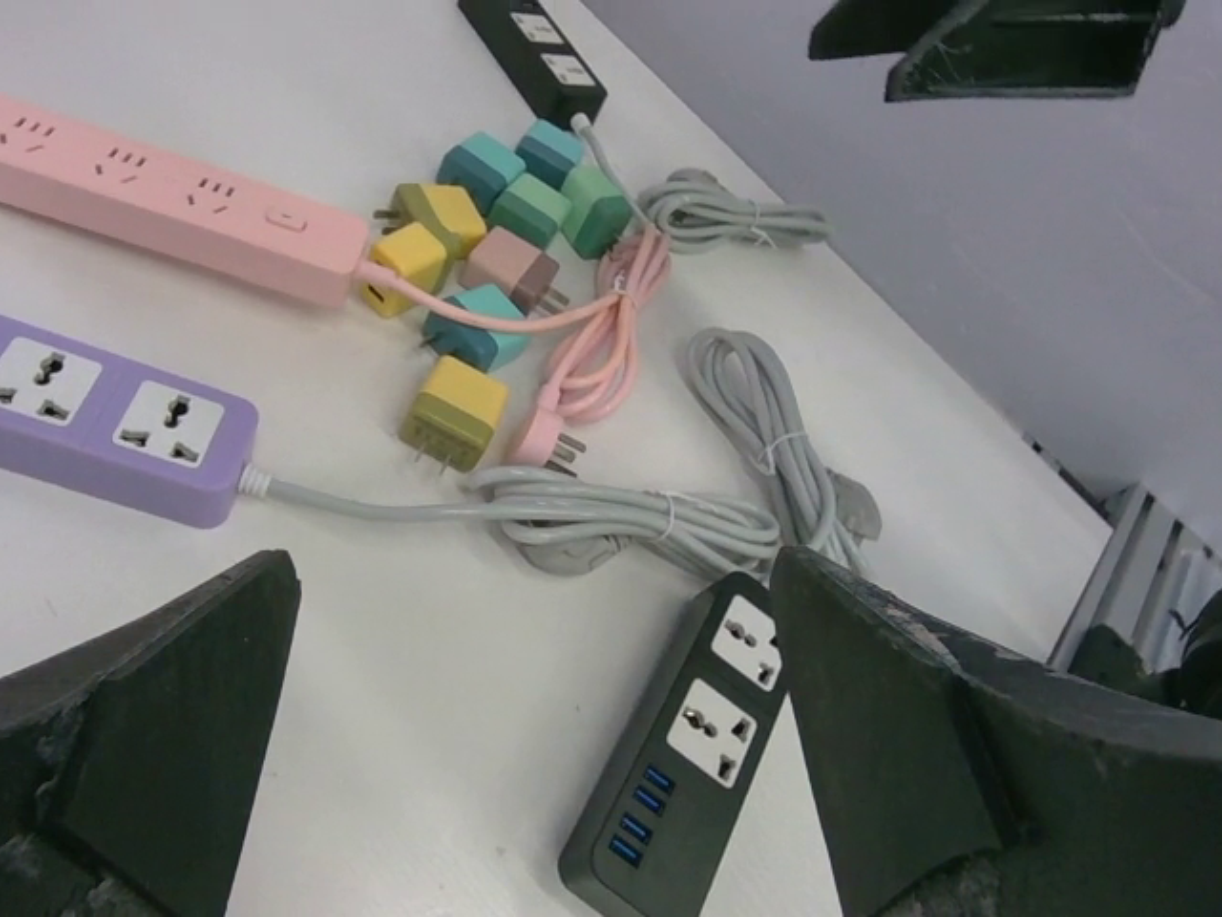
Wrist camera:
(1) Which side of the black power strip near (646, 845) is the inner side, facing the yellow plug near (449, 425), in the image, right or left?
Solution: left
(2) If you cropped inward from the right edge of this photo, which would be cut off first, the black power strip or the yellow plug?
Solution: the black power strip
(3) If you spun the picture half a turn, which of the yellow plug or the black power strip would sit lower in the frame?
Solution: the yellow plug
